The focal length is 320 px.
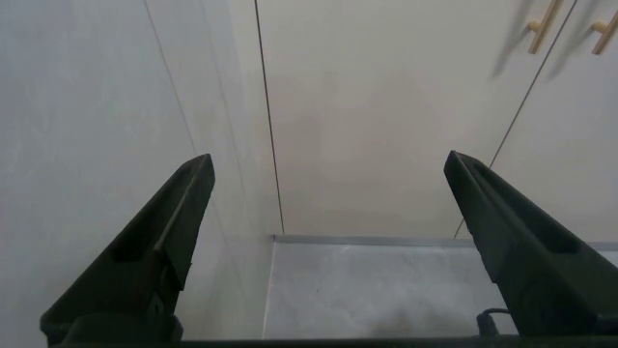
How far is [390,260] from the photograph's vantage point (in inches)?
31.63

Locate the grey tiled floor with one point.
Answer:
(386, 290)

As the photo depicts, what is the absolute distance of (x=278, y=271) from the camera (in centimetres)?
77.5

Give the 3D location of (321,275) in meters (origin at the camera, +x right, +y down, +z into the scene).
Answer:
(0.030, 0.241, 0.771)

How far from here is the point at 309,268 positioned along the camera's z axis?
0.784 meters

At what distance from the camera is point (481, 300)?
737 millimetres

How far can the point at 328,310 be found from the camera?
0.713 meters

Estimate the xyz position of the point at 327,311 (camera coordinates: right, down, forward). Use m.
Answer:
(0.043, 0.305, 0.713)

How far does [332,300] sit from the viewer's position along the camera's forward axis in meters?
0.731

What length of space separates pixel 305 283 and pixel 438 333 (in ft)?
1.045

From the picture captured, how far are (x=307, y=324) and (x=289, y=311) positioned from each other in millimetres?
50

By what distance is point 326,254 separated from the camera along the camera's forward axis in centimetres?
80.9

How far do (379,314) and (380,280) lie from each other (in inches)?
3.27

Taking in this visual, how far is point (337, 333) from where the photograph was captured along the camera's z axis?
27.10 inches

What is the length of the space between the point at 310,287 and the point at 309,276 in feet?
0.087
